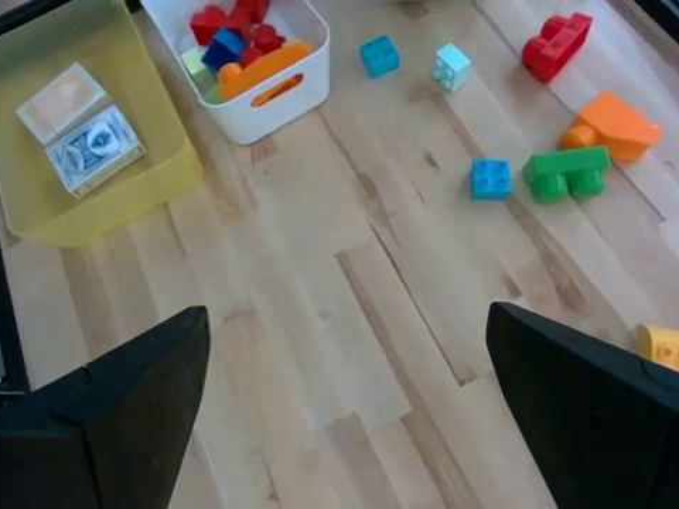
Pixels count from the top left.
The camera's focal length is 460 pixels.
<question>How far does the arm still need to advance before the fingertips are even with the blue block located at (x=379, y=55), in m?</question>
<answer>Roughly 0.42 m</answer>
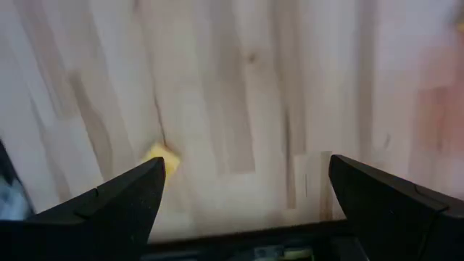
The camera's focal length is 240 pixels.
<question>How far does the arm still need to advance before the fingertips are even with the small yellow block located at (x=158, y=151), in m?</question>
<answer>Roughly 0.14 m</answer>
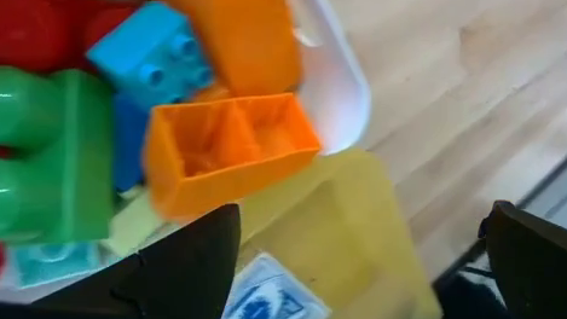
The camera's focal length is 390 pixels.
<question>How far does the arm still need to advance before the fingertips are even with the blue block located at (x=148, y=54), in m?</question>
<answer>Roughly 0.04 m</answer>
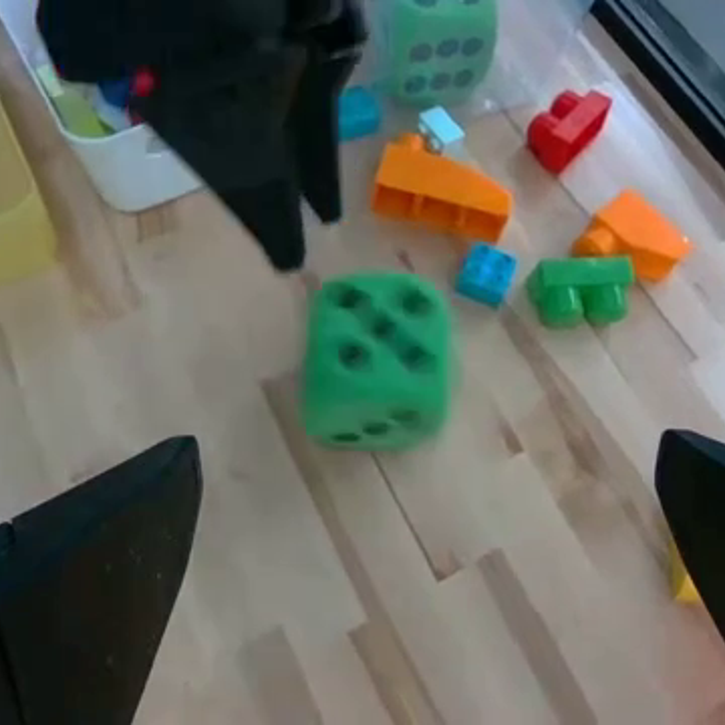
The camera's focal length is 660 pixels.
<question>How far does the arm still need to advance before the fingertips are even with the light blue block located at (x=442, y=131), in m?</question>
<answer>Roughly 0.40 m</answer>
